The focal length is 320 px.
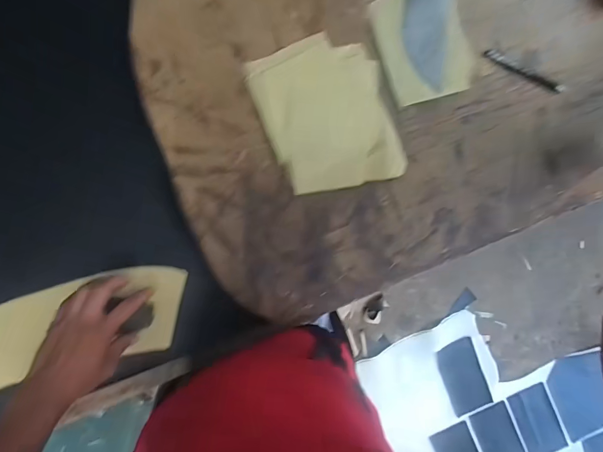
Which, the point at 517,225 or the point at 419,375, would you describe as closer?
the point at 517,225

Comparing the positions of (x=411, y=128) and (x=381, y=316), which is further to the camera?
(x=381, y=316)

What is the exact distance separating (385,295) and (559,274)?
70.3 cm

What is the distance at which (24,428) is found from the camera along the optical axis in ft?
1.095

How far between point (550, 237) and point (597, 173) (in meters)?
0.979

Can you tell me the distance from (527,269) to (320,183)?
1.301 m

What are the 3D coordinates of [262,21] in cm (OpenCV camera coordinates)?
(-5.8, -29.9, 47.3)

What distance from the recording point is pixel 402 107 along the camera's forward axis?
0.488m

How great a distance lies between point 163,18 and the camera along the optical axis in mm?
453

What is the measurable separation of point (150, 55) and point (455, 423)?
1722mm

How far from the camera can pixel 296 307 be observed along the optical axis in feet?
1.630

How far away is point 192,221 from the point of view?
47.9 cm

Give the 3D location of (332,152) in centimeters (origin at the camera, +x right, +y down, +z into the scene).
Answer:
(4.5, -10.9, 47.9)

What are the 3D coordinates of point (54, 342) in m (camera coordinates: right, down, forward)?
(-0.298, 0.140, 0.390)

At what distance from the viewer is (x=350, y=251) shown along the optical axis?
500 mm

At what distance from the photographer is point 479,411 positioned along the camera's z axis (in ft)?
4.656

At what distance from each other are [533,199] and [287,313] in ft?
1.394

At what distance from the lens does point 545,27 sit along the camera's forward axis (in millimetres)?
508

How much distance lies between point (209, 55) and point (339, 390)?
47.6cm

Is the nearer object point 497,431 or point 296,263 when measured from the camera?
point 296,263

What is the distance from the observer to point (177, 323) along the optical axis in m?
0.482
